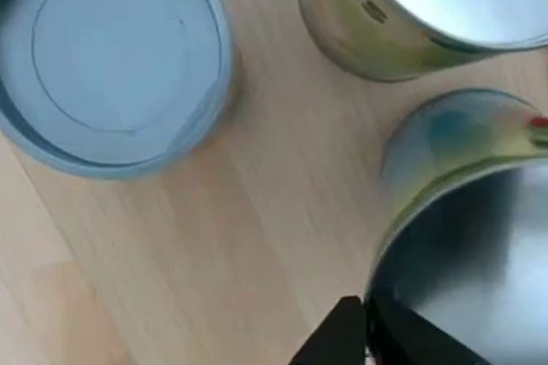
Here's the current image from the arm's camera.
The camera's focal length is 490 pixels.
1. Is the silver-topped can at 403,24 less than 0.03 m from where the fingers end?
no
